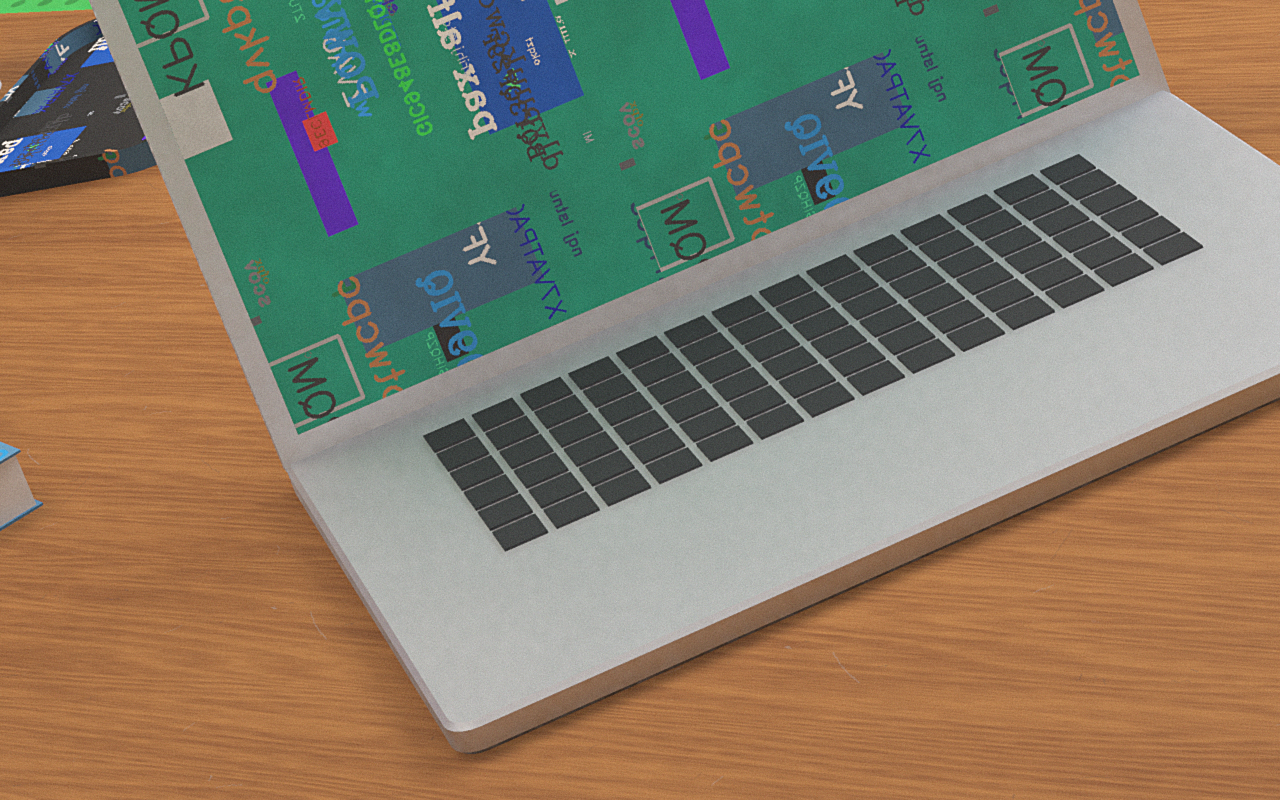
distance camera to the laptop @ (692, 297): 1.6 m
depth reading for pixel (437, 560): 1.4 m
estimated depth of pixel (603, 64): 1.5 m
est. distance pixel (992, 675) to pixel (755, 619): 0.1 m
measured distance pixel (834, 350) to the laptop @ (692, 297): 0.1 m
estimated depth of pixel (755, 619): 1.3 m
